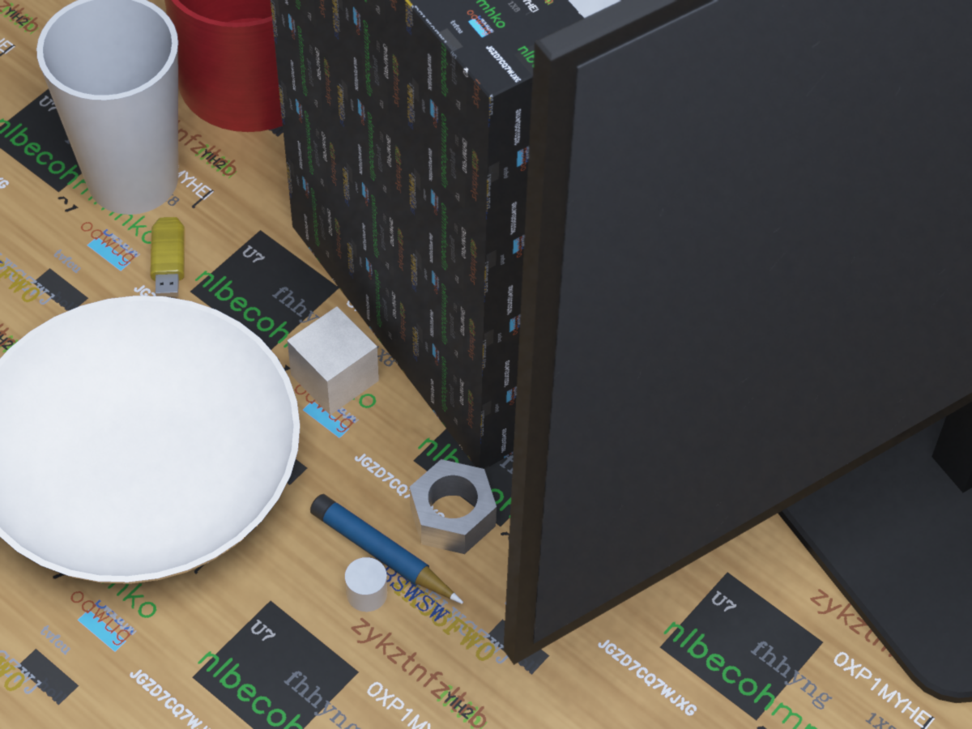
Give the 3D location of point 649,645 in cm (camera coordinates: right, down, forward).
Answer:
(7.9, 13.6, 106.9)

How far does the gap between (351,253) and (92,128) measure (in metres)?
0.148

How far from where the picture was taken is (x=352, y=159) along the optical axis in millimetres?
1057

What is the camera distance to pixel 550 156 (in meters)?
0.629

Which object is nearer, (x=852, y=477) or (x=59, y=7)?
(x=852, y=477)

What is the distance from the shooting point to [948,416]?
108.3cm

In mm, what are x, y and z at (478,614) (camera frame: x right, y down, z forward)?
(-4, 122, 1076)

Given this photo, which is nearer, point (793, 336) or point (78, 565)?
point (793, 336)

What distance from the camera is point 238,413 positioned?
1.124m

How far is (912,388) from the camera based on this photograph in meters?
0.928

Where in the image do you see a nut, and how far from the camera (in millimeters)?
(453, 484), 1103 millimeters

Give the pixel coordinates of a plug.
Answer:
[168,256]

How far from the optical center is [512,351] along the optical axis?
1043 millimetres

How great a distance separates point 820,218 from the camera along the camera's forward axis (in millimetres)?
757

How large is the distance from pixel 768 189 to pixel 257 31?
0.513 metres

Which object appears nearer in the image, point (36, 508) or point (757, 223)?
point (757, 223)

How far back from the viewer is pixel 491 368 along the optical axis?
1.043 meters

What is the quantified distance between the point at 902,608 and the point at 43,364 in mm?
447

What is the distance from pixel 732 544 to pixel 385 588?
0.175 m
